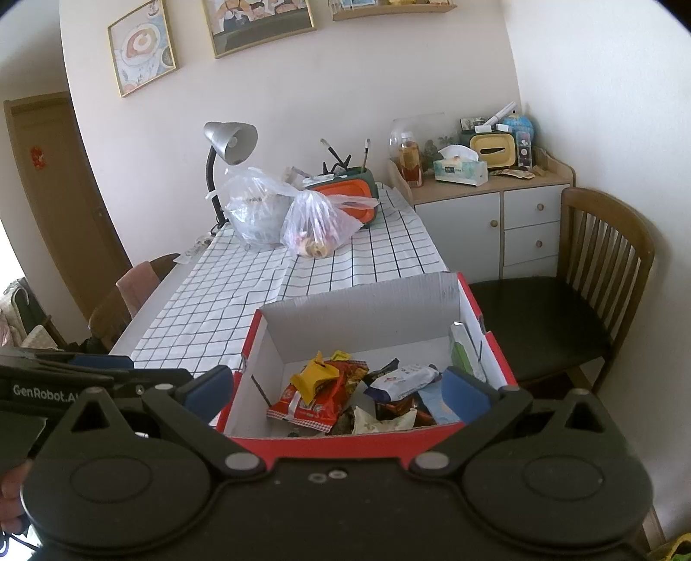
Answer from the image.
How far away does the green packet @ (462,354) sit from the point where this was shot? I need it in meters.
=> 0.352 meters
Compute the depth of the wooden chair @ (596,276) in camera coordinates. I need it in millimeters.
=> 770 millimeters
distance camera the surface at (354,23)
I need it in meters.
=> 0.843 meters
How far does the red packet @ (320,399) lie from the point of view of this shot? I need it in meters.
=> 0.348 meters
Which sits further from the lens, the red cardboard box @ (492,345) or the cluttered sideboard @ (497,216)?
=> the cluttered sideboard
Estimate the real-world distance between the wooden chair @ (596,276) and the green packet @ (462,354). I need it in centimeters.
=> 79.3 centimeters
